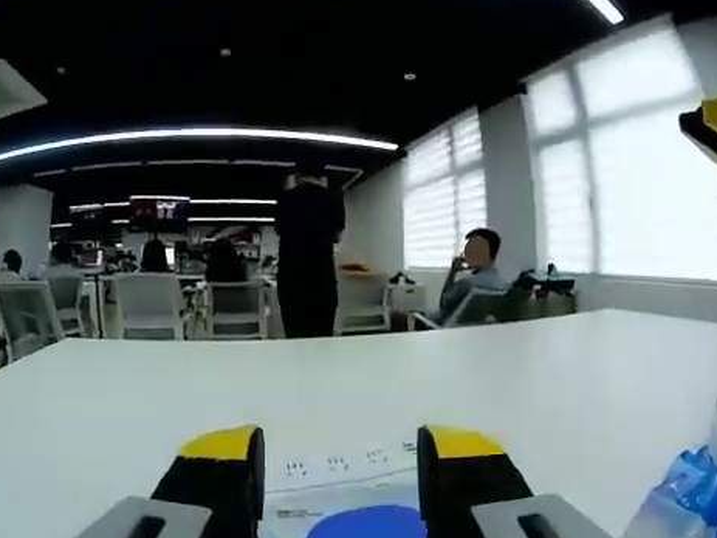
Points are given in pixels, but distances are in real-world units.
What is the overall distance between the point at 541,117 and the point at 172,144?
4.975 metres

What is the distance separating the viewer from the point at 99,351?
22.76 inches

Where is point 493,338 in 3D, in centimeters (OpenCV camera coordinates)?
(37.4, 19.1, 84.1)

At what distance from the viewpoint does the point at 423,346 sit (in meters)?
0.787

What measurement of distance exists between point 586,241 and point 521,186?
2.984ft

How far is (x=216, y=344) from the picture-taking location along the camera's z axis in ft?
2.444

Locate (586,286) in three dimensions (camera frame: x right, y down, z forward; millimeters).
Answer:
(1803, 122, 2139)

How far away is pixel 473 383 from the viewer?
0.520 meters

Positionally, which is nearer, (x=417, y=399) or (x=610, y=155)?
(x=417, y=399)

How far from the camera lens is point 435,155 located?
4224 mm

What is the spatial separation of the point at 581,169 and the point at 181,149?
5.229 meters

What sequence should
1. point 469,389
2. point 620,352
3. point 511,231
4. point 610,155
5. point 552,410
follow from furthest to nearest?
point 511,231 > point 610,155 > point 620,352 > point 469,389 > point 552,410

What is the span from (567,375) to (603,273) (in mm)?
2100

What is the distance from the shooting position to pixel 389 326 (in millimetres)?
3013

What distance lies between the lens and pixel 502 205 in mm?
3074

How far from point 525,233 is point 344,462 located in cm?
300.5

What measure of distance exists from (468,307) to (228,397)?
1.970m

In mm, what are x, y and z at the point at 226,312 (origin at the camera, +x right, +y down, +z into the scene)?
(-1077, 353, 2522)

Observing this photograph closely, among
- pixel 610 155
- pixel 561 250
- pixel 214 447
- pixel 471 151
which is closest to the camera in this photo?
pixel 214 447

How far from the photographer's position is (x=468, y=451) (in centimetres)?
8.4

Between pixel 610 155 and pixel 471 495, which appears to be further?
pixel 610 155

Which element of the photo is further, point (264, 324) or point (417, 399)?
point (264, 324)

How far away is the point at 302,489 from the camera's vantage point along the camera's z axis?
246 millimetres
